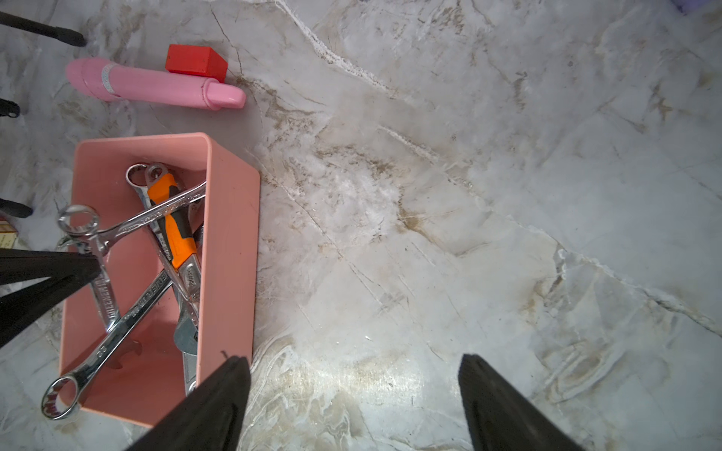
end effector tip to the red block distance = 340 millimeters
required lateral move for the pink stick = left
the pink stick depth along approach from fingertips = 259 millimeters
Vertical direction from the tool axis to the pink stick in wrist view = up
